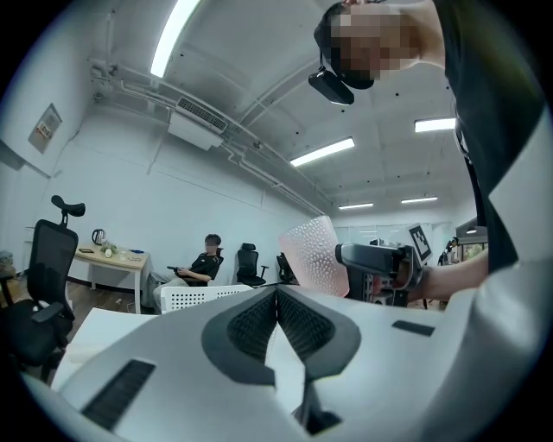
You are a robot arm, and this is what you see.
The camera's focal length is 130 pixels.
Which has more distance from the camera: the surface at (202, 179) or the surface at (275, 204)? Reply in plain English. My answer is the surface at (275, 204).
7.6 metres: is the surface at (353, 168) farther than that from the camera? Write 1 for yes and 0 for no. 0
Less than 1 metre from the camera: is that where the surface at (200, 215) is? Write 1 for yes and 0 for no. 0
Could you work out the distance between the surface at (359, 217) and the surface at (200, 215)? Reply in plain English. 5.85 metres
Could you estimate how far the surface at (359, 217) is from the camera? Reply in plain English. Depth: 5.16 metres.
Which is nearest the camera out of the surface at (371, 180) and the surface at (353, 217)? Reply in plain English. The surface at (371, 180) is in front.
